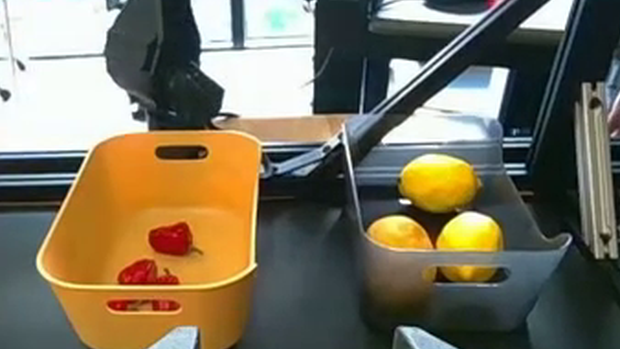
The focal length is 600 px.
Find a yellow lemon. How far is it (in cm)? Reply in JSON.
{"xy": [439, 180], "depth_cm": 50.2}
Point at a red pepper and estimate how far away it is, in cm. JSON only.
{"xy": [171, 237], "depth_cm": 49.1}
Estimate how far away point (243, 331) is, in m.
0.415
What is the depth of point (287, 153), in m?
0.602
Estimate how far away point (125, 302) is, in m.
0.392
